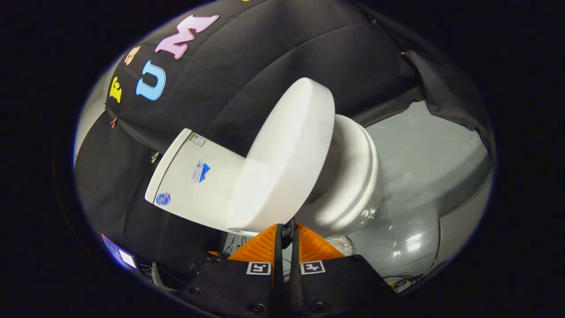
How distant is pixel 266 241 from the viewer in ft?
0.336

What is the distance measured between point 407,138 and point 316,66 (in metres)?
0.495

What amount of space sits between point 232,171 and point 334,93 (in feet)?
1.895

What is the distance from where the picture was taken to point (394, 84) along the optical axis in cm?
43.5

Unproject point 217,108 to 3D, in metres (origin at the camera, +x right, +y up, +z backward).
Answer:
(-0.362, 0.337, -0.642)

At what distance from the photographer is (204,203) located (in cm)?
40.1

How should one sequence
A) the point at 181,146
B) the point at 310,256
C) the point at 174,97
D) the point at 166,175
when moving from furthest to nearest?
1. the point at 174,97
2. the point at 181,146
3. the point at 166,175
4. the point at 310,256

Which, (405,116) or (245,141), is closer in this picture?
(405,116)

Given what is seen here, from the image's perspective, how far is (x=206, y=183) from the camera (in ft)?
1.429

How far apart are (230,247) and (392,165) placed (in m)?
1.527

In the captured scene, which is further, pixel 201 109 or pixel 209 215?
pixel 201 109

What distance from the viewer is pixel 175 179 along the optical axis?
1.214 feet

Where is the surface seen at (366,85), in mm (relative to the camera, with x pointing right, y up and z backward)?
(358, 412, -485)

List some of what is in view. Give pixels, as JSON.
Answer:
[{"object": "single toilet lid", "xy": [287, 154]}, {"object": "lit screen", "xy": [125, 257]}]

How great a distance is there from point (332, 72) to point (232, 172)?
0.621 m

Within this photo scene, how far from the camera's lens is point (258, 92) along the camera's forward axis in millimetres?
576

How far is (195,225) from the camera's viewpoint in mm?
907

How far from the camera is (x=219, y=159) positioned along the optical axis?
50.4 cm
